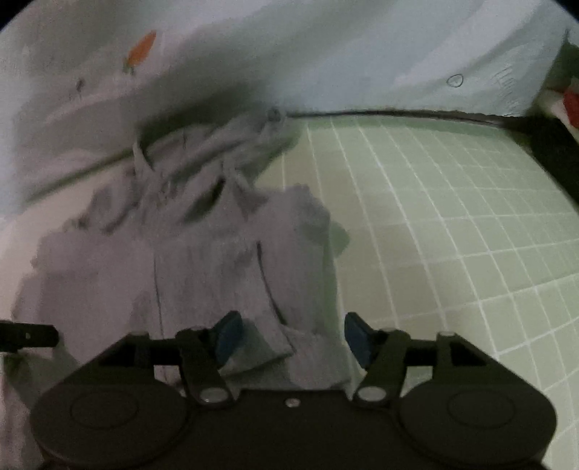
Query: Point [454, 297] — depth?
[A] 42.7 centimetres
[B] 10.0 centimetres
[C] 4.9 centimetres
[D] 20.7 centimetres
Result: [D]
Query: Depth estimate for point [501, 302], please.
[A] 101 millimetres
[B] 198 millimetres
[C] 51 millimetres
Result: [B]
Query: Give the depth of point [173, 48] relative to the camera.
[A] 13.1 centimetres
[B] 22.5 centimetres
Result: [B]
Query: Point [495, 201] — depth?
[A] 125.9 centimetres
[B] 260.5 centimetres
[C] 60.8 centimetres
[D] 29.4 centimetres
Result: [D]
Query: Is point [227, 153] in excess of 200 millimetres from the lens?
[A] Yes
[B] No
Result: [A]
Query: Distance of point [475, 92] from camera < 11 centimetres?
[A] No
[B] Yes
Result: [A]
